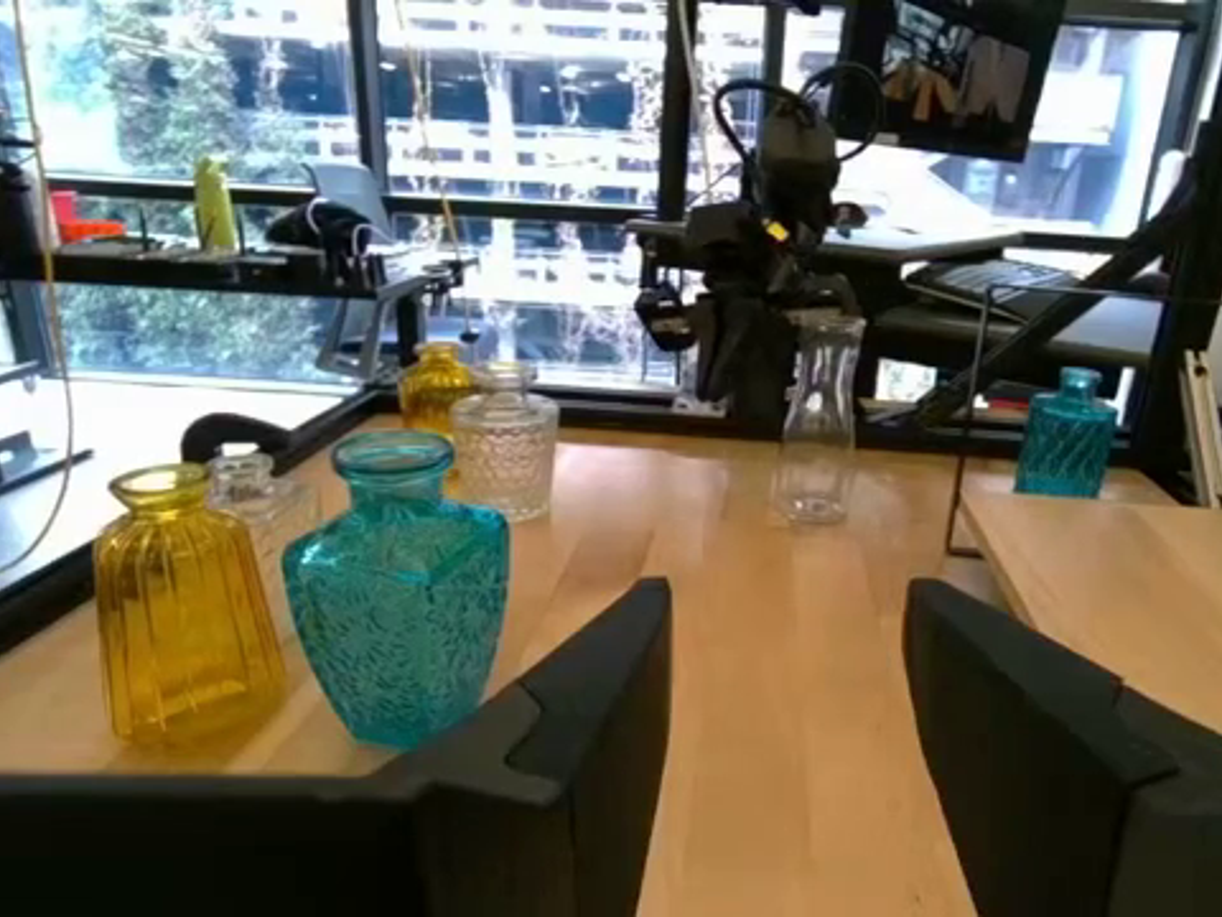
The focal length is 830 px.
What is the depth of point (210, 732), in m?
0.342
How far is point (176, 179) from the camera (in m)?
3.208
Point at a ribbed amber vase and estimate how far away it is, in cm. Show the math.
Position in the image: (184, 622)
Edges: (155, 467), (205, 735)
Apparent size = sqrt((205 - 155)**2 + (735 - 467)**2) = 273 px
Physical size ~ 11.3 cm
Distance = focal length * physical size / apparent size = 830 * 11.3 / 273 = 34.4 cm
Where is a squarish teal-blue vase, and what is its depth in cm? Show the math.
Position in the image: (400, 571)
Edges: (288, 589), (505, 589)
Apparent size = 505 - 288 = 217 px
Physical size ~ 8.4 cm
Distance = focal length * physical size / apparent size = 830 * 8.4 / 217 = 32.1 cm
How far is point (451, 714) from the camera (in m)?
0.351
